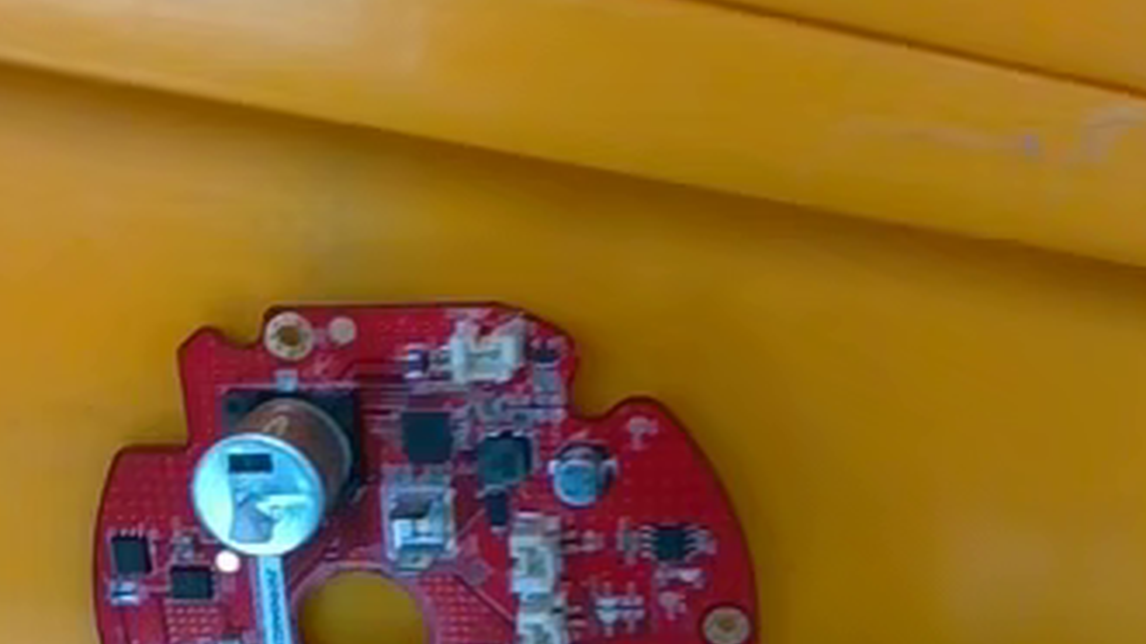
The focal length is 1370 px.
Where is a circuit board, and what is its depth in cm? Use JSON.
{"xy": [576, 618], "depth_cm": 18.7}
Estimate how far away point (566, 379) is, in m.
0.176
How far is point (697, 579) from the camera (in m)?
0.185
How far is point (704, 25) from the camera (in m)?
0.113
